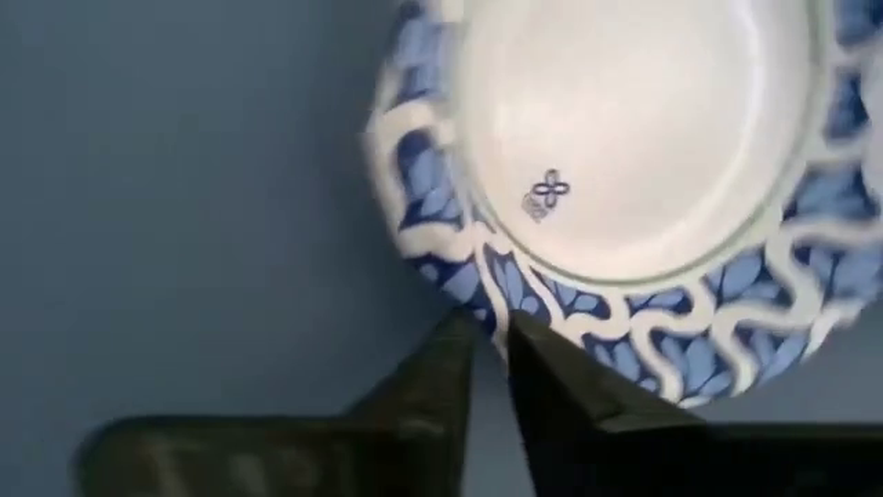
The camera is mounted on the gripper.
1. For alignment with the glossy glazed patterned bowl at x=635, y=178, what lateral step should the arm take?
Right: 0.051 metres
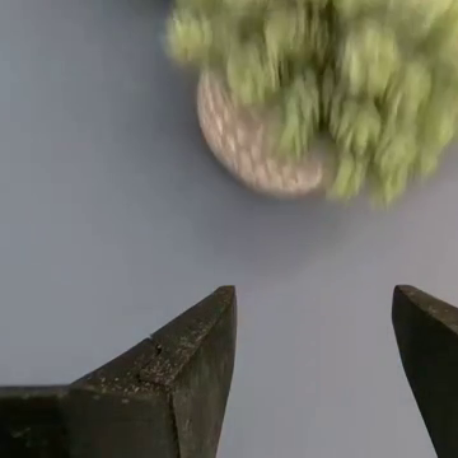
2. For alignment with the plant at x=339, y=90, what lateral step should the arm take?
Right: 0.012 metres
